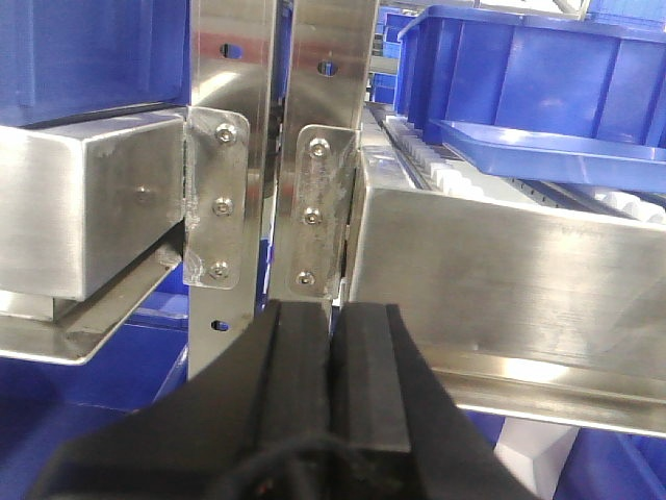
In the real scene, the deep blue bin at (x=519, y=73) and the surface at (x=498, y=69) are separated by 0.029m, point to point.
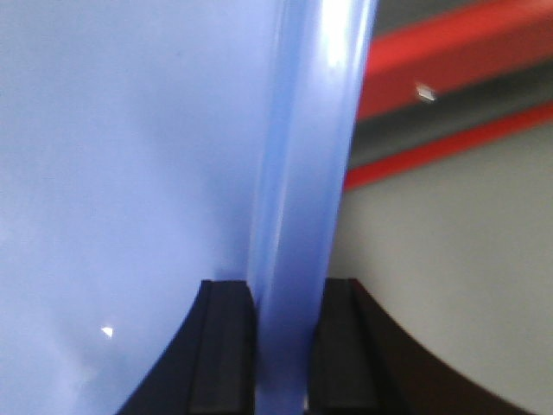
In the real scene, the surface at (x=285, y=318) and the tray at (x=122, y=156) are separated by 0.077m, point to point.
